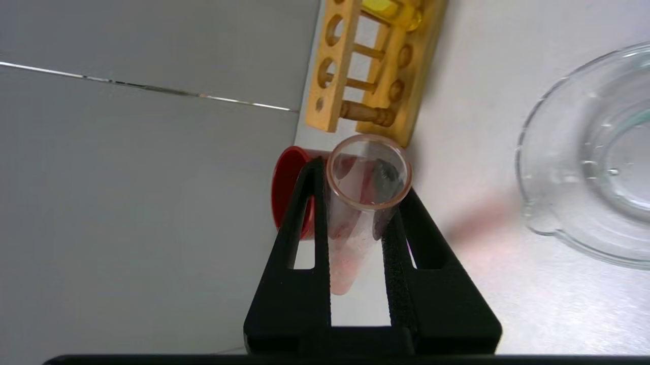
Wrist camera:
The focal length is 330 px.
**Compare point (82,195) with point (450,348): which one is closer to the camera?**
point (450,348)

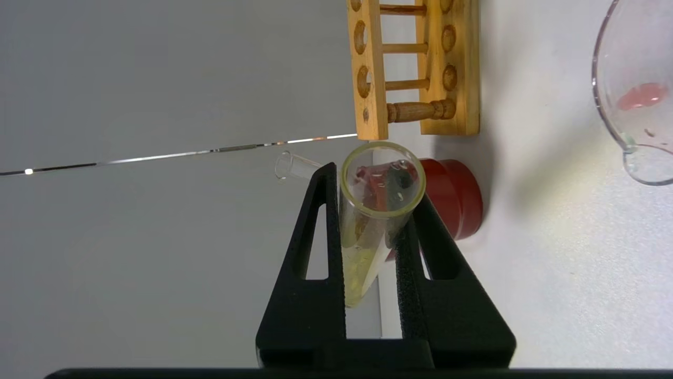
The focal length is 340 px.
**Compare point (572,26) with point (485,65): which one is closer to the camera?**
point (572,26)

